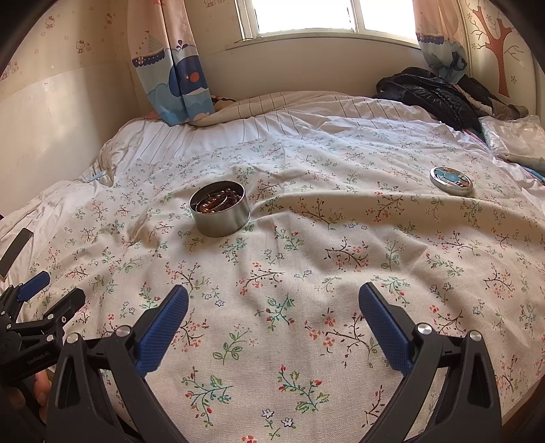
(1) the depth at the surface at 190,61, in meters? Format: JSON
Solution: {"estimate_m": 0.75}
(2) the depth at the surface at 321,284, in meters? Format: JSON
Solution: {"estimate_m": 0.22}
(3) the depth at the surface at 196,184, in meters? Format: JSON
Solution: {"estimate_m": 0.43}
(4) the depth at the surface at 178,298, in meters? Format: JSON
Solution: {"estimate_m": 0.10}
